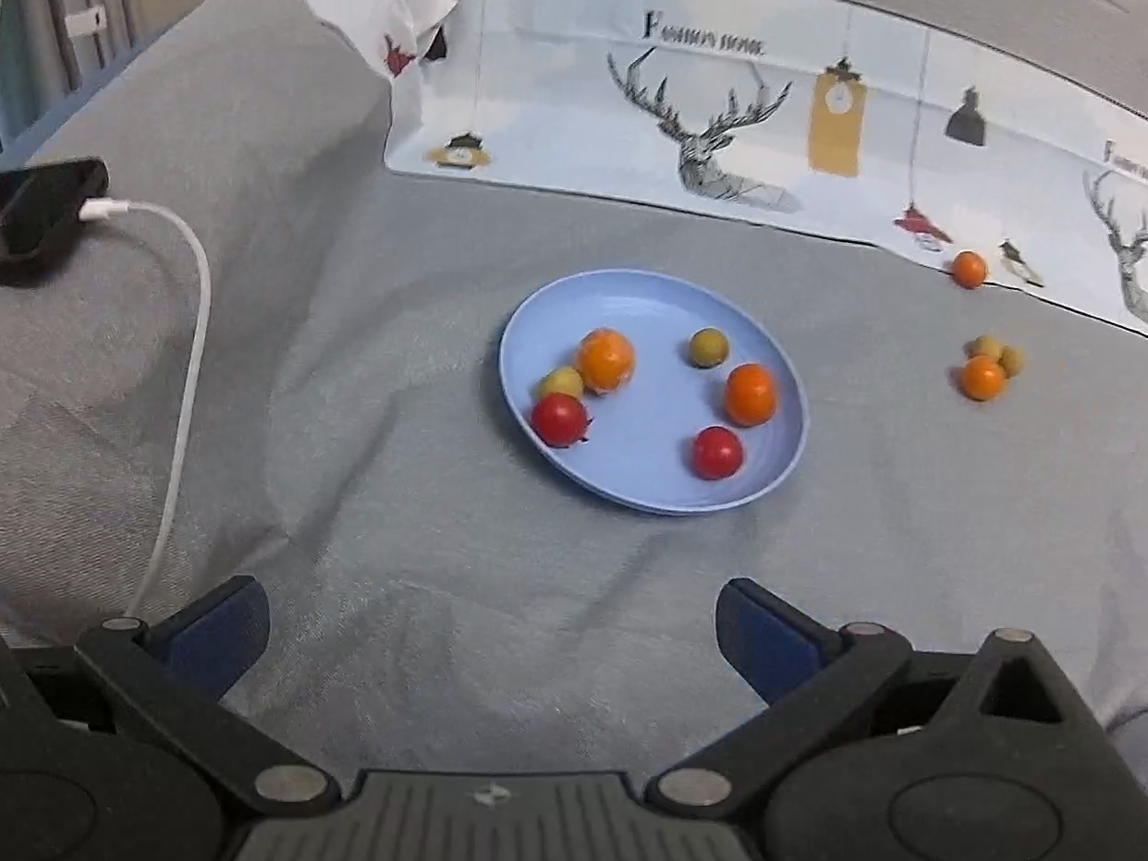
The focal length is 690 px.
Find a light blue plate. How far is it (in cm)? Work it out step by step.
Position in the image: (632, 461)
Endpoints: (507, 326), (799, 459)
Apparent span = √((799 - 507)² + (459 - 326)²) = 321 px
True span ≈ 19.7 cm
Distance = focal length · true span / apparent span = 690 · 19.7 / 321 = 42.3 cm
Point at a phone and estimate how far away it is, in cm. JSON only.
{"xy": [0, 227], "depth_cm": 22.9}
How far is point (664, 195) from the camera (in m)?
0.585
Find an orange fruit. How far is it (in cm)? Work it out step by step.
Position in the image: (750, 398)
Endpoints: (750, 363), (750, 426)
Apparent span = 426 - 363 = 63 px
True span ≈ 3.9 cm
Distance = focal length · true span / apparent span = 690 · 3.9 / 63 = 42.7 cm
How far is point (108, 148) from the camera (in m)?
0.290
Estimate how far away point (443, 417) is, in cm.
40.1
